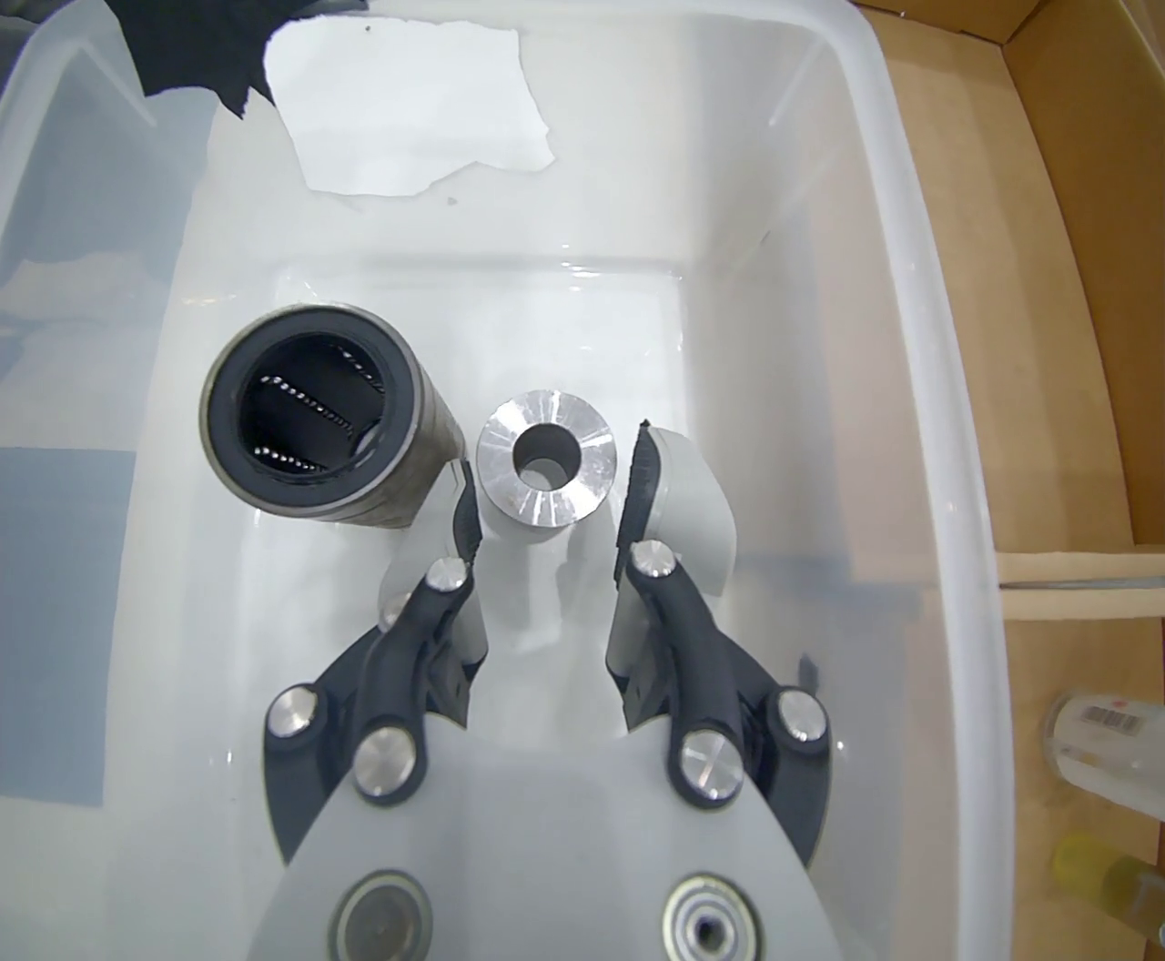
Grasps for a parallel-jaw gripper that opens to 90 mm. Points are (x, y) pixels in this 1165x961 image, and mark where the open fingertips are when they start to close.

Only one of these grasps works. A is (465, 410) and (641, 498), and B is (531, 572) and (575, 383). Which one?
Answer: B

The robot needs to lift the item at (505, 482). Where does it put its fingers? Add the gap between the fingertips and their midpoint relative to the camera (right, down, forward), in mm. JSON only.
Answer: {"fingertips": [[521, 572], [563, 379]], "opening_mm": 68, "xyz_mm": [-9, 4, 147]}

